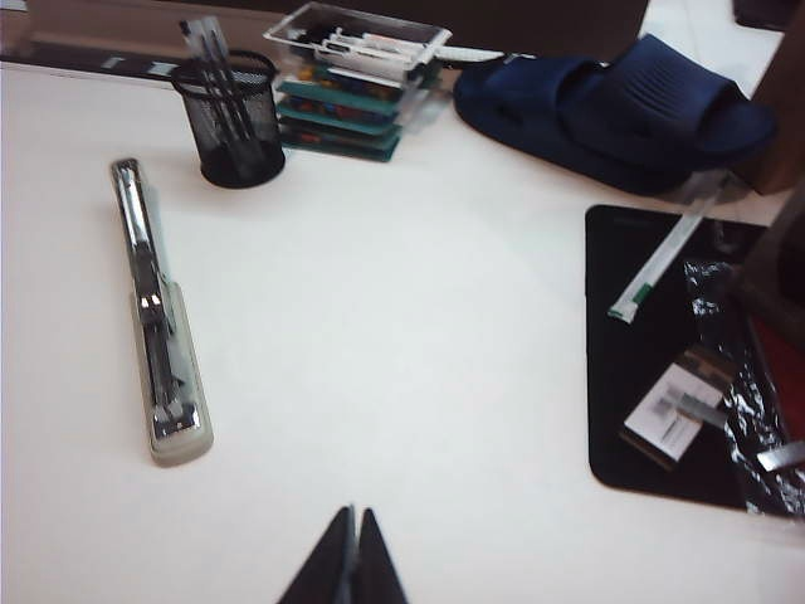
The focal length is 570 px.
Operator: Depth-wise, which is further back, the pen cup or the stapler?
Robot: the pen cup
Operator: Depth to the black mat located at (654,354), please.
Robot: 0.428 m
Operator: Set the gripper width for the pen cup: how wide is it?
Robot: 0.077 m
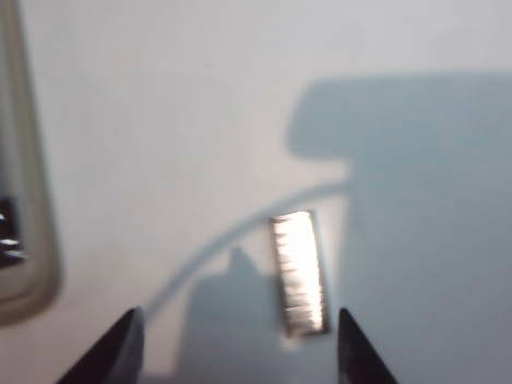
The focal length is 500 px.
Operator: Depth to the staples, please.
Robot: 0.144 m
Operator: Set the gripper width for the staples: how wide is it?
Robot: 0.014 m
